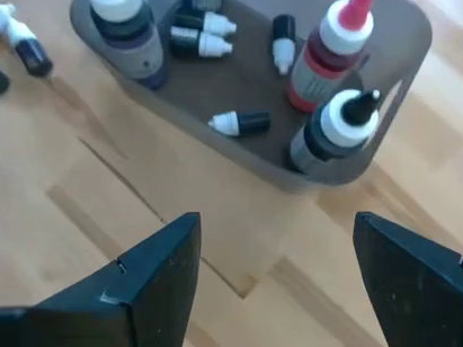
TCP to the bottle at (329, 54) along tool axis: 132 millimeters
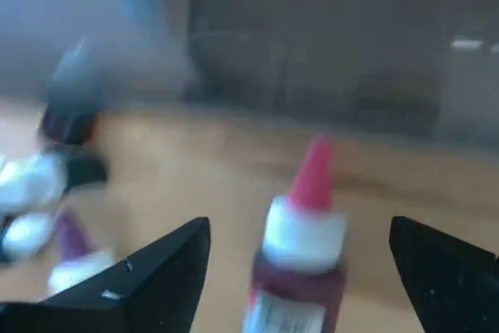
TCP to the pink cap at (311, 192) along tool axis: 7 millimeters
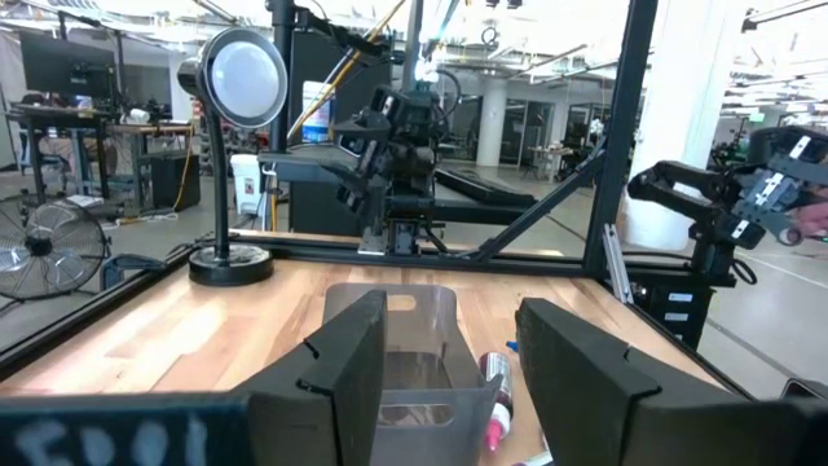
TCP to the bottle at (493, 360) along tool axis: 194 millimeters
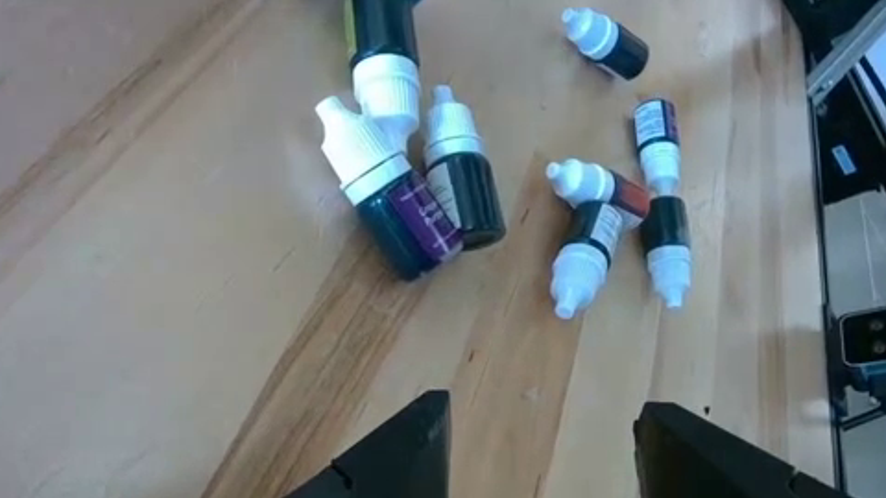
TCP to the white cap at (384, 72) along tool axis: 39 millimeters
